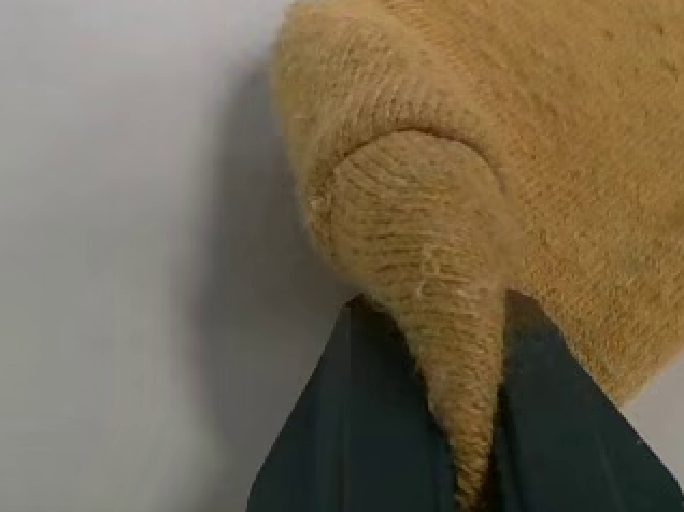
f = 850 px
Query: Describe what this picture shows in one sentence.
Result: A robot gripper is pinching a folded piece of mustard-tan knitted fabric over a plain pale surface.
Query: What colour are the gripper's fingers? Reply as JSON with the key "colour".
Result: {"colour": "black"}
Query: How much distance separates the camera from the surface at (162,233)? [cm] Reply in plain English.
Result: Roughly 12.1cm from the viewpoint.
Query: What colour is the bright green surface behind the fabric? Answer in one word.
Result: Grey
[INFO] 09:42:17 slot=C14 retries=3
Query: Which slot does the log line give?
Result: Slot C14
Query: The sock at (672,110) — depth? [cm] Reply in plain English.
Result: Approximately 13.0cm.
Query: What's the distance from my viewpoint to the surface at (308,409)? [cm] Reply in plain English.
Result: Somewhere near 6.9cm.
